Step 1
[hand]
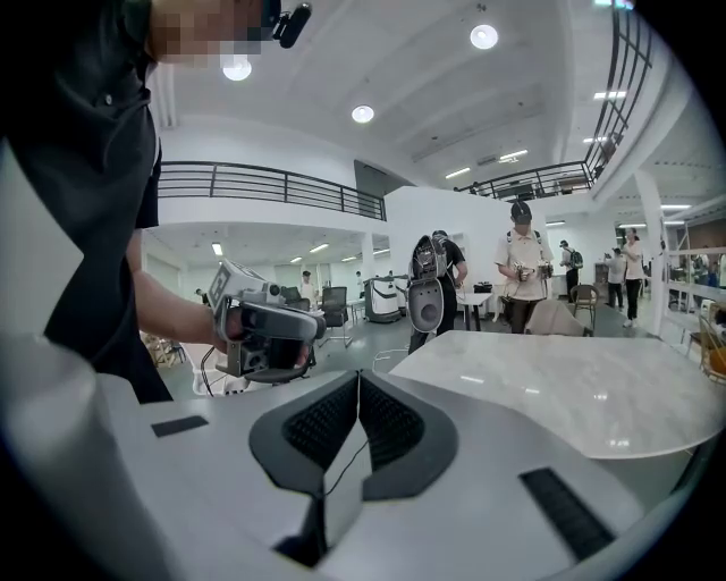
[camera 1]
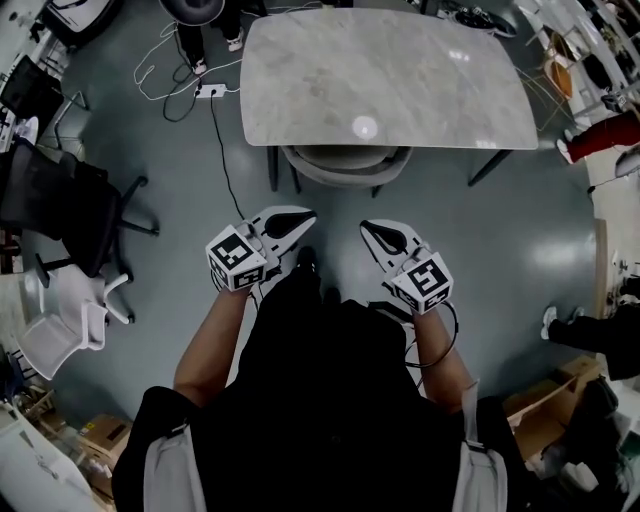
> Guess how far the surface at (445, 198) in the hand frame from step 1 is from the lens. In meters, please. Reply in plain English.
Estimated at 3.67 m.
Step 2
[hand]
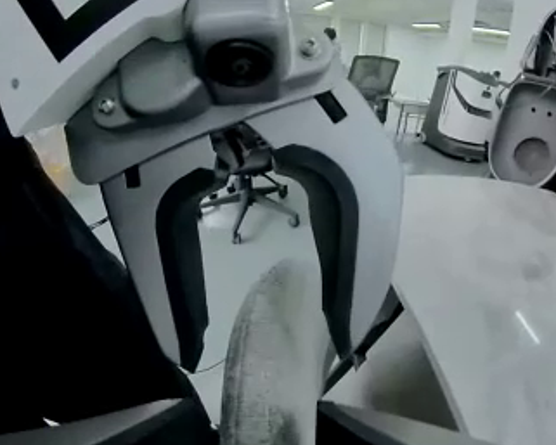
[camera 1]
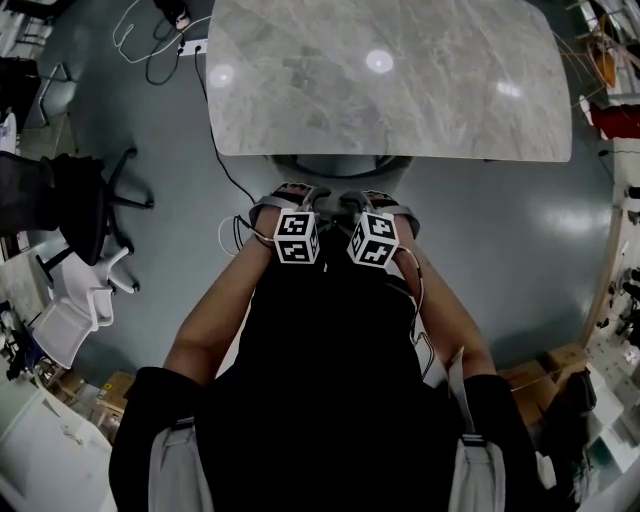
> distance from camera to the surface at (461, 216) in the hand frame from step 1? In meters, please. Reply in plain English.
About 3.47 m.
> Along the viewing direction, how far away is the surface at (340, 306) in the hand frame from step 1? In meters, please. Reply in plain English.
2.89 m.
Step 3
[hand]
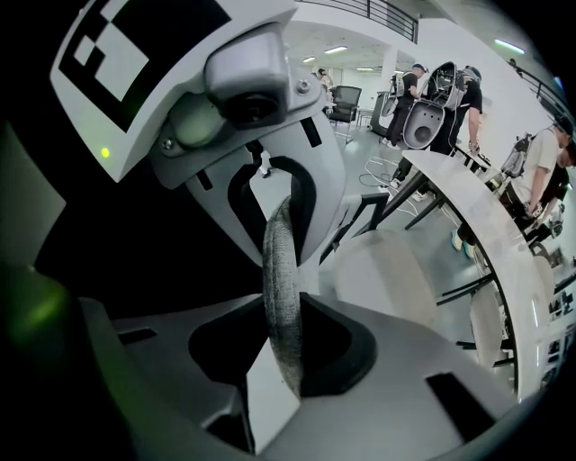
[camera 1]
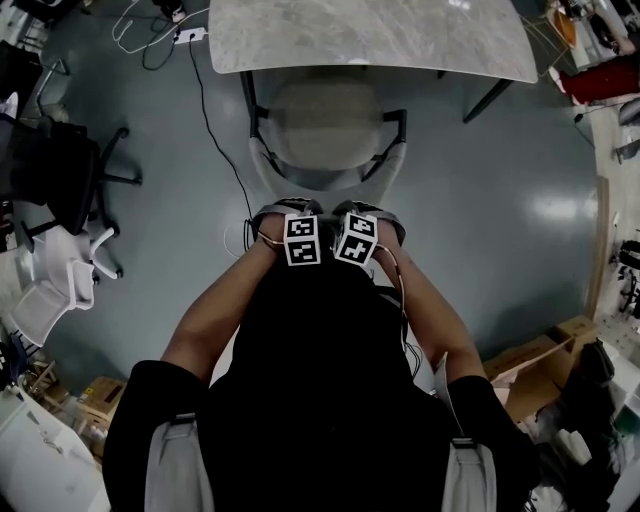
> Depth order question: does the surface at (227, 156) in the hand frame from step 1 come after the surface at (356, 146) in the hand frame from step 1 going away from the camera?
No
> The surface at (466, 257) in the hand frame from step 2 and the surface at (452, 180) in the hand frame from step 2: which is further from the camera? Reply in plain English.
It's the surface at (452, 180) in the hand frame from step 2.
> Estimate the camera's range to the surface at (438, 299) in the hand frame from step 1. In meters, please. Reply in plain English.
Estimated at 1.39 m.
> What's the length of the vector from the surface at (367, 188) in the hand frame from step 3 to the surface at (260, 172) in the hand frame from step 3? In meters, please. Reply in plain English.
Somewhere around 1.28 m.
